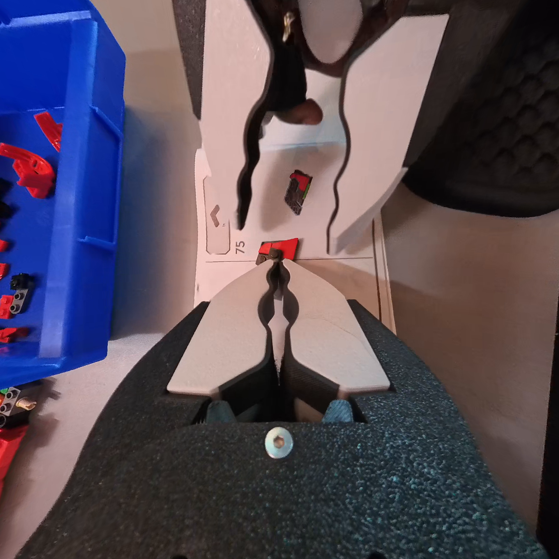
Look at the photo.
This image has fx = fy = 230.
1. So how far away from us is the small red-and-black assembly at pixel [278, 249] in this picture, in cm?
15.7 cm
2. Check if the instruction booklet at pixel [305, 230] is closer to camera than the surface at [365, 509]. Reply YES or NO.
NO
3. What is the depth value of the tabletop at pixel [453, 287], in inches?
6.0 in
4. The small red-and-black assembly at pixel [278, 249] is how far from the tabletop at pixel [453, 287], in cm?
11.7 cm
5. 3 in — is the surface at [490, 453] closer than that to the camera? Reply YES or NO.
NO
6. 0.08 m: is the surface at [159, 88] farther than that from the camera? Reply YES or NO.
YES
